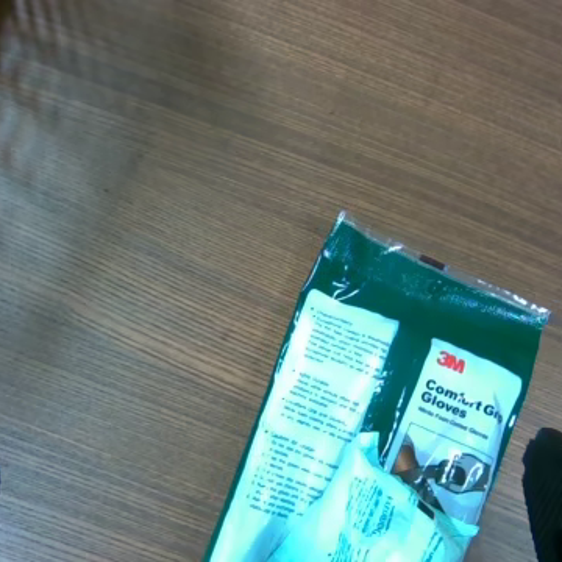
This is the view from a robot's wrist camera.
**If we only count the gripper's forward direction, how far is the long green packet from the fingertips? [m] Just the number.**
0.15

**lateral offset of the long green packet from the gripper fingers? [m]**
0.08 to the right

